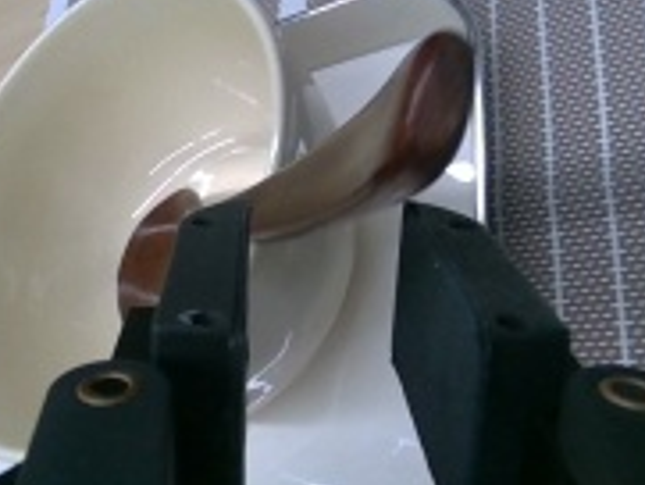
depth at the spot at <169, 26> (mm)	200
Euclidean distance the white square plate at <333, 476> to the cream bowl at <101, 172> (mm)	111
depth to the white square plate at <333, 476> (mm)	195
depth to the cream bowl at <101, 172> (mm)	232
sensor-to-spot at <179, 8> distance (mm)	193
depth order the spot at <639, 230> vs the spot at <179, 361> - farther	spot at <639, 230>
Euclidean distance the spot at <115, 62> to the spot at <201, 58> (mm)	27
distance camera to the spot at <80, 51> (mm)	211
